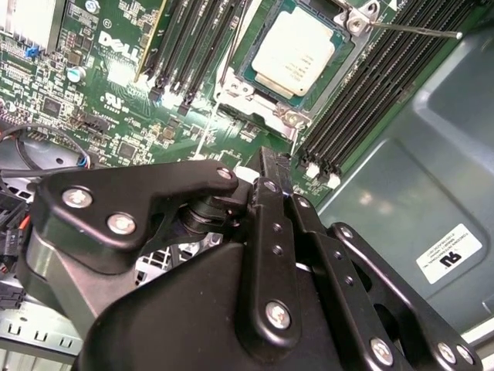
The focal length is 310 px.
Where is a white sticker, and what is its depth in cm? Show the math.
Position in the image: (458, 245)
Endpoints: (423, 271), (472, 234)
Span in pixels = sqrt((472 - 423)^2 + (271 - 234)^2) = 61 px
Real span ≈ 2.9 cm
Depth = focal length * real span / span in pixels = 310 * 2.9 / 61 = 14.7 cm
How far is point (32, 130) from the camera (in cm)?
22.6
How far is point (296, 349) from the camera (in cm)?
6.6
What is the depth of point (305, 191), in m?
0.261
